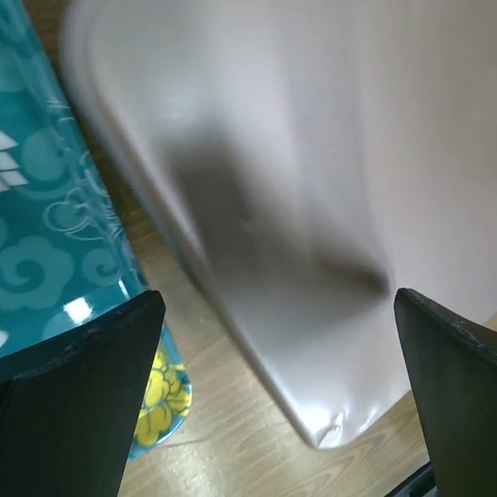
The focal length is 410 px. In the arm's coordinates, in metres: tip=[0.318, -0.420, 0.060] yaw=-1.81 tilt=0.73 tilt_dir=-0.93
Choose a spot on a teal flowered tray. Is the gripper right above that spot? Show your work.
Teal flowered tray: at (42, 261)
Going straight down, the gripper lands at: (277, 299)
Offset right in the picture ≈ -0.074 m
Offset up in the picture ≈ 0.015 m
Picture right, in the arm's axes = (cos(yaw), sin(yaw)) = (cos(-1.81), sin(-1.81)) = (-0.237, -0.972)
Picture up, in the arm's axes = (-sin(yaw), cos(yaw)) = (0.972, -0.237)
Move = offset right * picture right + offset up * picture up = -0.074 * (-0.237, -0.972) + 0.015 * (0.972, -0.237) = (0.032, 0.068) m
Target = tip + move = (0.318, -0.420) + (0.032, 0.068) = (0.350, -0.352) m
Length of the move = sqrt(0.032^2 + 0.068^2) = 0.075 m
Lined up (within 0.02 m)? 0.075 >= 0.02, so no
